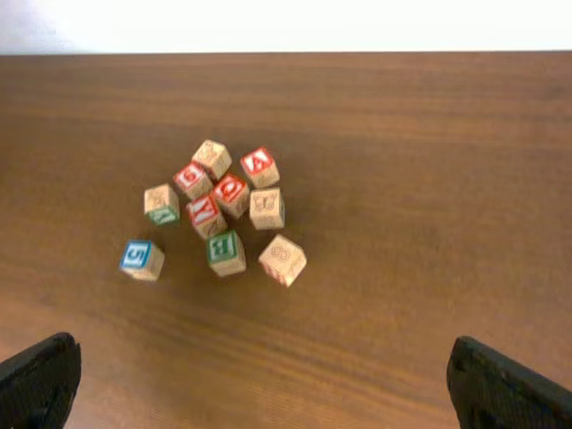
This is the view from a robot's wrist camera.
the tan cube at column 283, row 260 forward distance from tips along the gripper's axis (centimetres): 23.8
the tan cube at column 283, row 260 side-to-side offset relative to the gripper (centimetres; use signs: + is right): +1.8
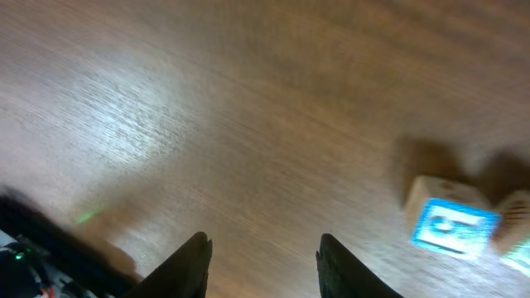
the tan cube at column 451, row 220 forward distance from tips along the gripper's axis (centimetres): 3.6
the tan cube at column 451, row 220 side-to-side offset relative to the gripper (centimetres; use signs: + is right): +9.6
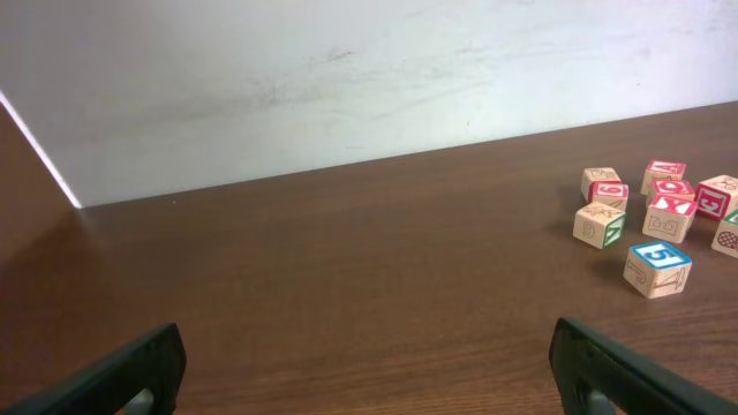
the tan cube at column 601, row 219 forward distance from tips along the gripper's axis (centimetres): 23.8
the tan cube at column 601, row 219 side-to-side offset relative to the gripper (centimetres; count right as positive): +21.6
